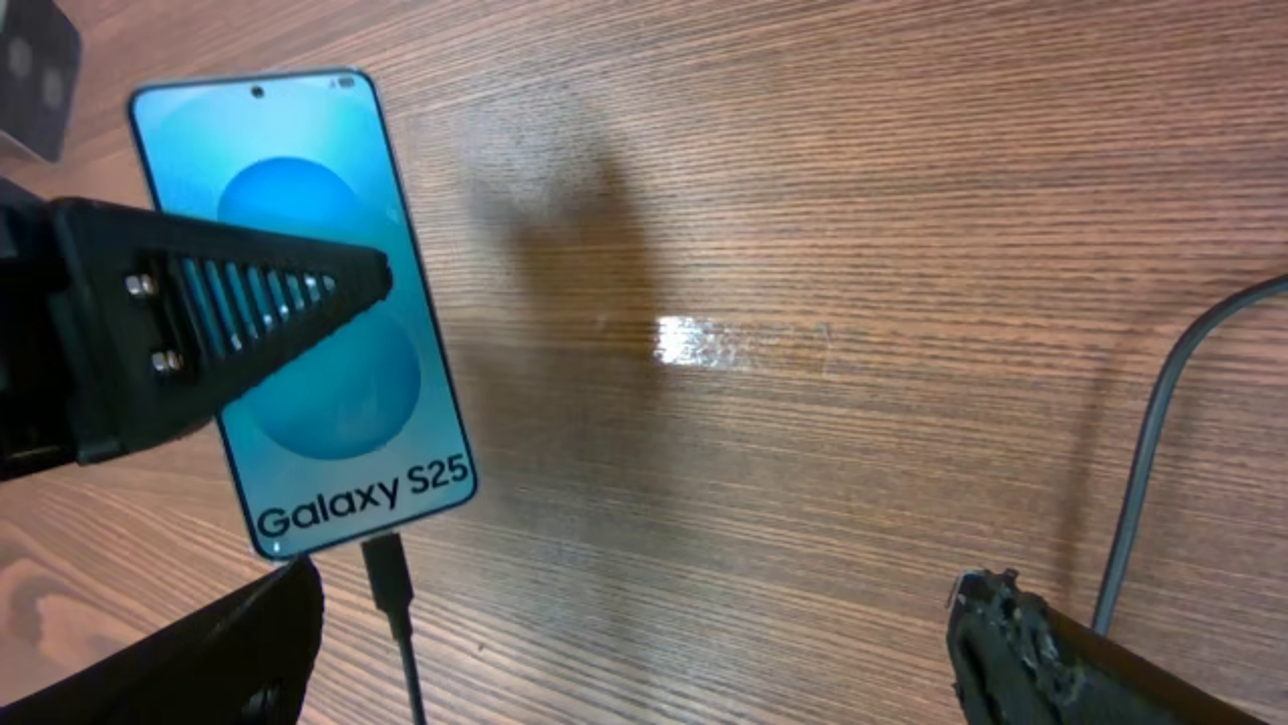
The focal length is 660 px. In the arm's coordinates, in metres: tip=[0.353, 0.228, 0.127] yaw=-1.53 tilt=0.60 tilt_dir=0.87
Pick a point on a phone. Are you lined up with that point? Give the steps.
Phone: pixel (266, 152)
Spot straight below the gripper: (823, 453)
Gap right in the picture ≈ -0.142 m
Gap up in the picture ≈ 0.092 m
Picture right, in the arm's axes = (cos(yaw), sin(yaw)) = (cos(-1.53), sin(-1.53)) = (0.041, -0.999)
Picture up, in the arm's axes = (-sin(yaw), cos(yaw)) = (0.999, 0.041)
Move = gap right × picture right + gap up × picture up = -0.142 × (0.041, -0.999) + 0.092 × (0.999, 0.041) = (0.086, 0.146) m
New position = tip + move = (0.353, 0.228) + (0.086, 0.146) = (0.439, 0.374) m
Length of the move = √(0.086² + 0.146²) = 0.169 m
Lined up (within 0.02 m)? 0.169 ≥ 0.02, so no
